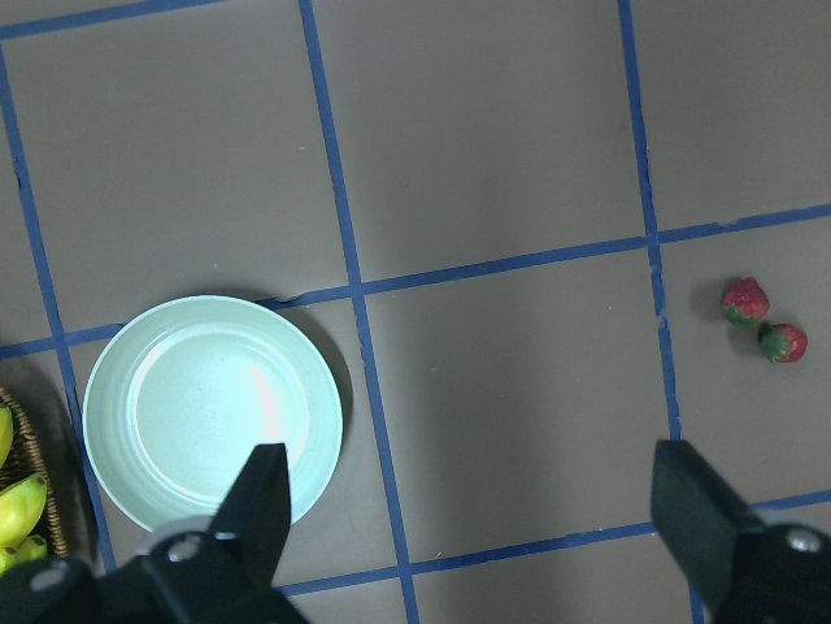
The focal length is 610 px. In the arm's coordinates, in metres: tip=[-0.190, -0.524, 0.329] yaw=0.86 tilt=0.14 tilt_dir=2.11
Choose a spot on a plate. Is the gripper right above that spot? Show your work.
Plate: pixel (205, 377)
Going straight down, the gripper lands at: (432, 331)
Offset right in the picture ≈ -0.173 m
Offset up in the picture ≈ -0.032 m
Picture right, in the arm's axes = (cos(yaw), sin(yaw)) = (cos(0.86), sin(0.86)) = (0.652, 0.758)
Picture up, in the arm's axes = (-sin(yaw), cos(yaw)) = (-0.758, 0.652)
Move = offset right · picture right + offset up · picture up = -0.173 · (0.652, 0.758) + (-0.032) · (-0.758, 0.652) = (-0.089, -0.152) m
Goal = tip + move = (-0.190, -0.524) + (-0.089, -0.152) = (-0.279, -0.676) m
Length of the move = √((-0.089)² + (-0.152)²) = 0.176 m
Lined up (within 0.02 m)? 0.176 ≥ 0.02, so no
